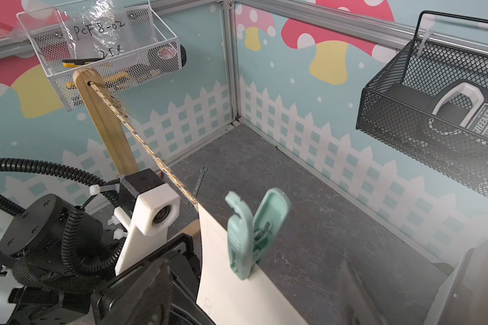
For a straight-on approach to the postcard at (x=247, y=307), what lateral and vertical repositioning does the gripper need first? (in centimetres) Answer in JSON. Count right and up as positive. {"right_cm": -0.4, "up_cm": -8.1}
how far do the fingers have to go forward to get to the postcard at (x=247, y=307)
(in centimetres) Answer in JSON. {"estimate_cm": 3.9}
